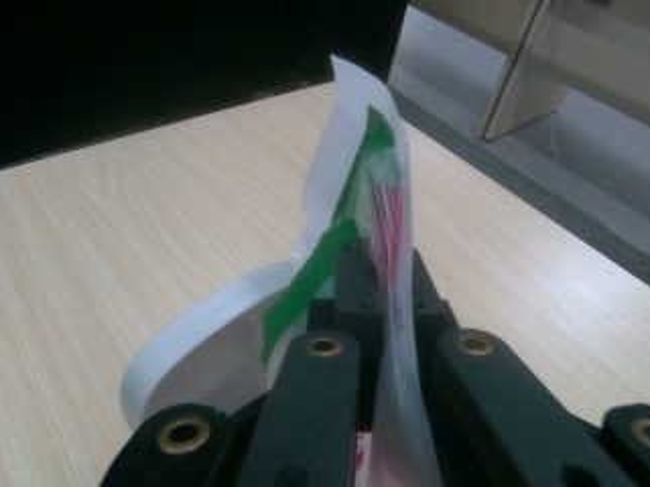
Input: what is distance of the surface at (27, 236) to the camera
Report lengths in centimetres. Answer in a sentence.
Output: The camera is 36.6 centimeters from the surface at (27, 236).
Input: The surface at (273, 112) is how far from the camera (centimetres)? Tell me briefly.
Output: Maybe 53.9 centimeters.
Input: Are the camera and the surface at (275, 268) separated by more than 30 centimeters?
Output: No
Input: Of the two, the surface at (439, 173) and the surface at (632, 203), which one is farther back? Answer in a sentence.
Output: That would be the surface at (632, 203).
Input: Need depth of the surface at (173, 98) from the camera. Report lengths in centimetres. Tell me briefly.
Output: Looks like 76.7 centimeters.
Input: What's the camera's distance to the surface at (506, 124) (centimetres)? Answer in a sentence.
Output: It's 183.8 centimeters away.
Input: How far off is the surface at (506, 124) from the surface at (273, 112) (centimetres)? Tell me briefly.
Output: Best guess: 157.6 centimeters.
